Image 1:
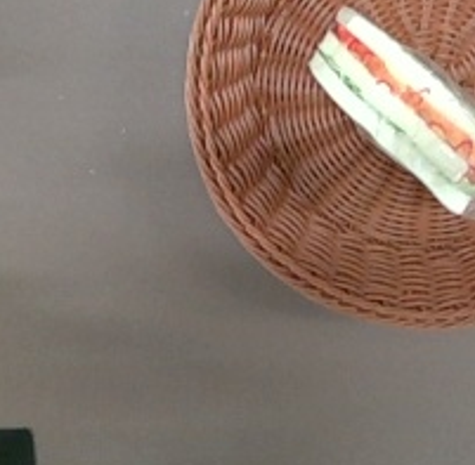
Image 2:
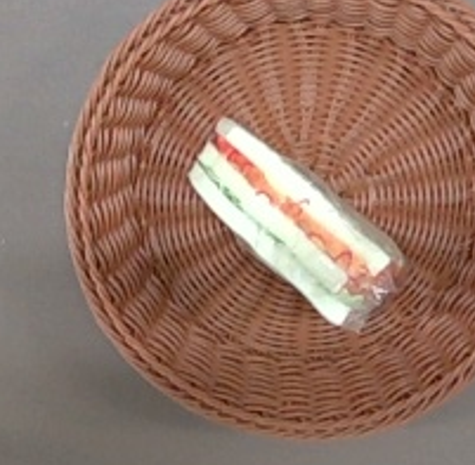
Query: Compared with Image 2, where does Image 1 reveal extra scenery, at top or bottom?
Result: bottom
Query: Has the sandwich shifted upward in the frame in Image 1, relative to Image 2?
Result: yes
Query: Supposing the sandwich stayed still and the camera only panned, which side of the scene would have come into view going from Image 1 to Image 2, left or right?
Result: right
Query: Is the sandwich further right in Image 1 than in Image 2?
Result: yes
